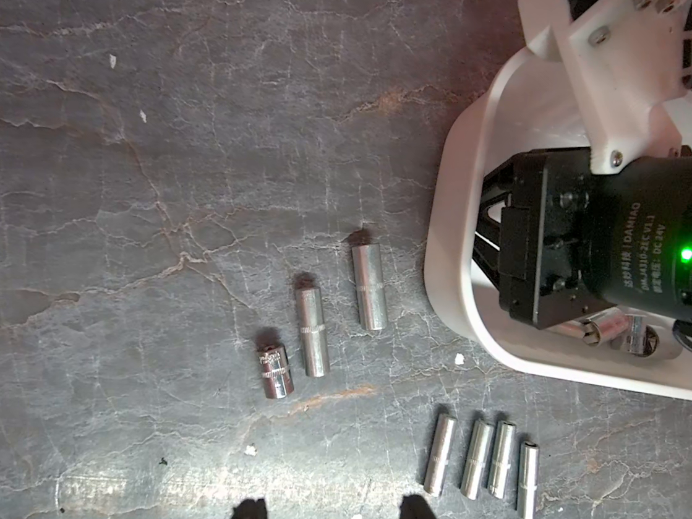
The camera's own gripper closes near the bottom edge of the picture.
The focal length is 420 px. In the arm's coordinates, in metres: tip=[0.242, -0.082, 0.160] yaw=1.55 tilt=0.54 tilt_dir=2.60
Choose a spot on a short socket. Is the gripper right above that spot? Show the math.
Short socket: pixel (276, 370)
Where the gripper would land: (258, 373)
Error right in the image ≈ 0.008 m
Error up in the image ≈ 0.003 m
Image right, in the arm's axes = (cos(yaw), sin(yaw)) = (cos(1.55), sin(1.55)) = (0.021, 1.000)
Image up, in the arm's axes = (-sin(yaw), cos(yaw)) = (-1.000, 0.021)
Move = error right × image right + error up × image up = 0.008 × (0.021, 1.000) + 0.003 × (-1.000, 0.021) = (-0.003, 0.008) m
Goal = tip + move = (0.242, -0.082) + (-0.003, 0.008) = (0.239, -0.074) m
Length of the move = √((-0.003)² + 0.008²) = 0.009 m
Lined up (within 0.02 m)? 0.009 < 0.02, so yes
